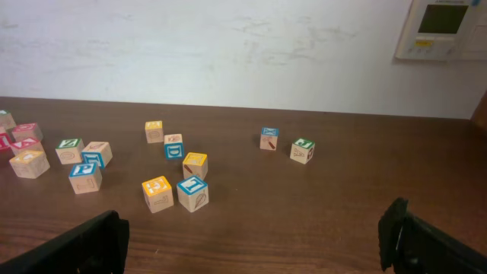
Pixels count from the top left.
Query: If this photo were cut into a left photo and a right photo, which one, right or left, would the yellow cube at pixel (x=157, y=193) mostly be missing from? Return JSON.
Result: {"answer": "right"}
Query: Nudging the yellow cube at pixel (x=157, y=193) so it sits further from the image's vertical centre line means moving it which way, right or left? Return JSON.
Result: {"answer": "left"}
